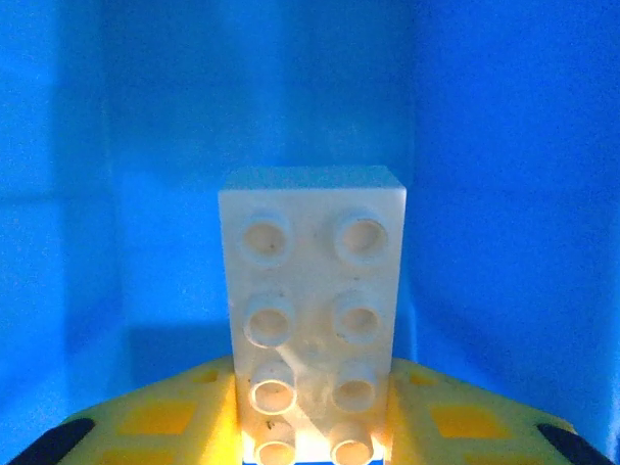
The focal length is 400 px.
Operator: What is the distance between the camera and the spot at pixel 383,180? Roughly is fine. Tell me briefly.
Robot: 7 centimeters, roughly.
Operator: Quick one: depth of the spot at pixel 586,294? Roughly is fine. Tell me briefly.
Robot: The spot at pixel 586,294 sits about 7 centimeters away.
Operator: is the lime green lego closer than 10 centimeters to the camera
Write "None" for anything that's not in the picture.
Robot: None
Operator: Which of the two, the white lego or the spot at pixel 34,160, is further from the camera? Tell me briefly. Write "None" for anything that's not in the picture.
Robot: Farther: the spot at pixel 34,160
